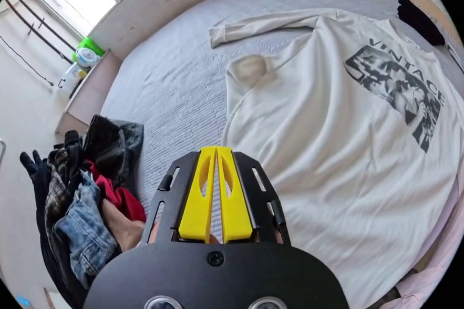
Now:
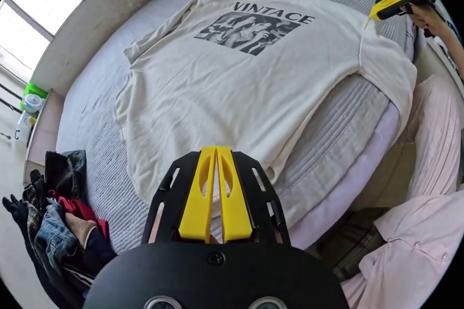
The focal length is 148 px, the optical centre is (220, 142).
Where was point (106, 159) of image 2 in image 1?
[180, 150]
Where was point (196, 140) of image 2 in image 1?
[341, 178]
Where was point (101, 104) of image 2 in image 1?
[175, 79]
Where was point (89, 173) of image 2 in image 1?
[145, 156]
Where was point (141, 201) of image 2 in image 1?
hidden
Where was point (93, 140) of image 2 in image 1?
[159, 118]
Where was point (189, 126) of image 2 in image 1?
[333, 157]
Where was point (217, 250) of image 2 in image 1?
on the gripper
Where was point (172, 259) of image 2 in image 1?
on the gripper
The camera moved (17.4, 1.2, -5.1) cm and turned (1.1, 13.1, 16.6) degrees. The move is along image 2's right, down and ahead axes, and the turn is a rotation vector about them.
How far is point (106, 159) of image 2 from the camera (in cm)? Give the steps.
Same point in image 1: (180, 150)
Lens distortion: too large to triangulate
Depth by eye: about 35.1 cm
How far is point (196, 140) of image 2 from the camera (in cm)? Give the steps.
Same point in image 1: (341, 178)
Lens distortion: too large to triangulate
Depth by eye: about 24.5 cm
